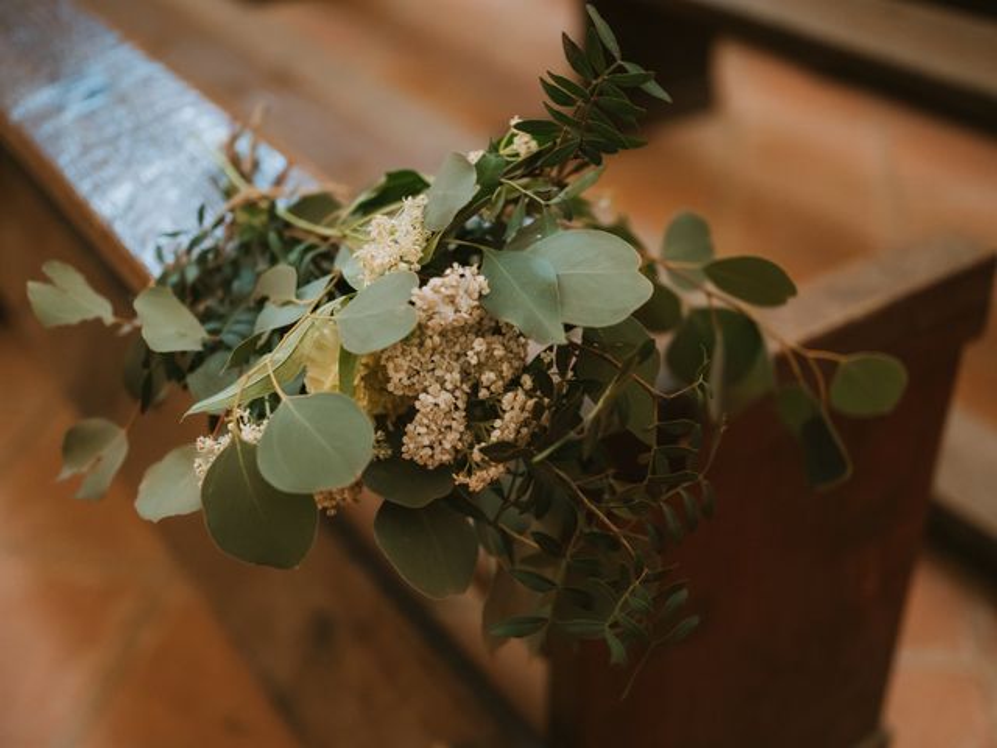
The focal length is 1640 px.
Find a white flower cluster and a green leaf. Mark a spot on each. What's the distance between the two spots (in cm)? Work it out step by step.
White flower cluster: pixel (450, 363), depth ≈ 72.5 cm
Green leaf: pixel (256, 511), depth ≈ 71.3 cm
Difference in the image plane ≈ 10.6 cm
Depth difference = 72.5 − 71.3 = 1.2 cm
Straight-line distance = √(difference in the image plane² + depth difference²) = √(10.6² + 1.2²) = 10.7 cm
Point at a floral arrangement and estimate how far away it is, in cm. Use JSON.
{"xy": [471, 370], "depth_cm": 72.8}
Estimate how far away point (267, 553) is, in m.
0.714
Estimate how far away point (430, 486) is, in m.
0.740
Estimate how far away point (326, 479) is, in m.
0.687
